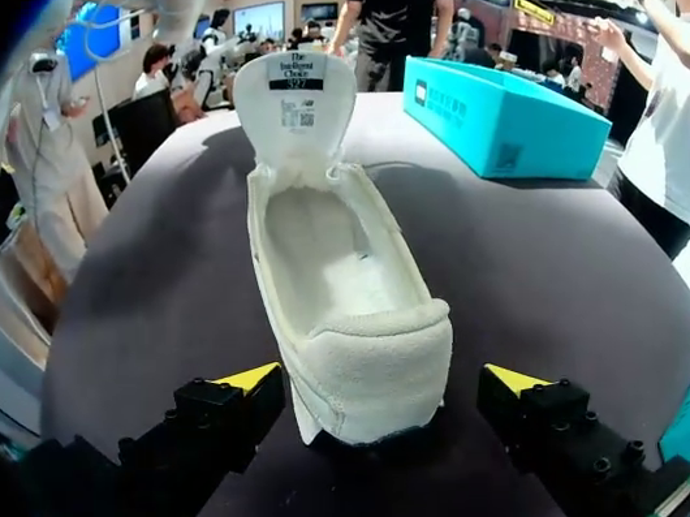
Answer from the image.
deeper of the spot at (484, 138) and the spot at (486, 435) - the spot at (484, 138)
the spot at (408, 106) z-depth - 21.8 inches
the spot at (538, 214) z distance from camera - 11.5 inches
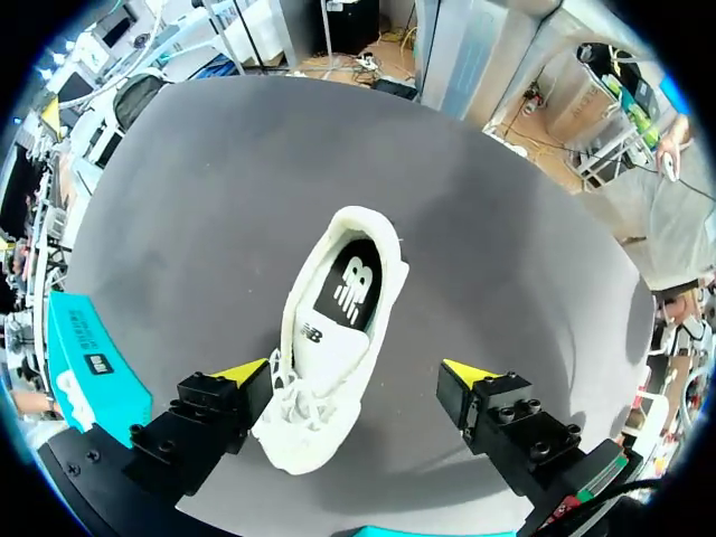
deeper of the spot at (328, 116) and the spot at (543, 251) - the spot at (328, 116)
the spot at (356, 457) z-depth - 9.1 inches
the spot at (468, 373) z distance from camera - 3.4 inches
